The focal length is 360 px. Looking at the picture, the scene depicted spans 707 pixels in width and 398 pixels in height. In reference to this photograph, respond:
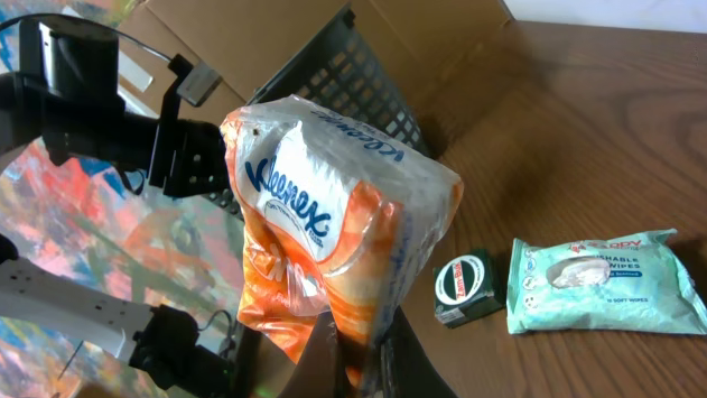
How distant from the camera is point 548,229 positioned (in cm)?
35.5

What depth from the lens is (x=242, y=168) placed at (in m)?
0.097

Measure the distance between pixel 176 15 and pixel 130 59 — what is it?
0.167 metres

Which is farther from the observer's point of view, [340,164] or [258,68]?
[258,68]

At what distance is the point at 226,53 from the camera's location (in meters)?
0.885

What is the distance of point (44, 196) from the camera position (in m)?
1.054

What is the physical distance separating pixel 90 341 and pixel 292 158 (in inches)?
21.72

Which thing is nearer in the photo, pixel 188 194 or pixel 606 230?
pixel 606 230

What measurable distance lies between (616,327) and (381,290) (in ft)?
0.805

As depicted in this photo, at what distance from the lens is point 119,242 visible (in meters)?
1.131

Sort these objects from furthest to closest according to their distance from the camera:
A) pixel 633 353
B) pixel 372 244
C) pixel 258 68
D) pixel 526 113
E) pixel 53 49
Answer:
pixel 258 68
pixel 526 113
pixel 53 49
pixel 633 353
pixel 372 244

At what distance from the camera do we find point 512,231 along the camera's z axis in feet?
1.269

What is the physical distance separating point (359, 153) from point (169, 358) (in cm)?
54.0

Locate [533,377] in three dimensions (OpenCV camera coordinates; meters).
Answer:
(0.136, 0.134, 0.274)

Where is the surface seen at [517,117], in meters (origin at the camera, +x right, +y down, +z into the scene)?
(0.238, -0.119, 0.531)

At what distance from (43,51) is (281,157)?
1.170 feet

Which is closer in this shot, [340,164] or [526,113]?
[340,164]

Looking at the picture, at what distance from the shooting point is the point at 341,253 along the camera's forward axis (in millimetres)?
79

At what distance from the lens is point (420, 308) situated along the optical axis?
405 millimetres

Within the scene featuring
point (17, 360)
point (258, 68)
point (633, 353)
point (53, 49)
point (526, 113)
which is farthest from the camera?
point (17, 360)

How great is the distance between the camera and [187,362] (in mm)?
523

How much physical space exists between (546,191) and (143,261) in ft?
3.922

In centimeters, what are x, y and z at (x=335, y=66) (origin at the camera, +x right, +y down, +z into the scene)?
(-2.6, -19.2, 52.5)
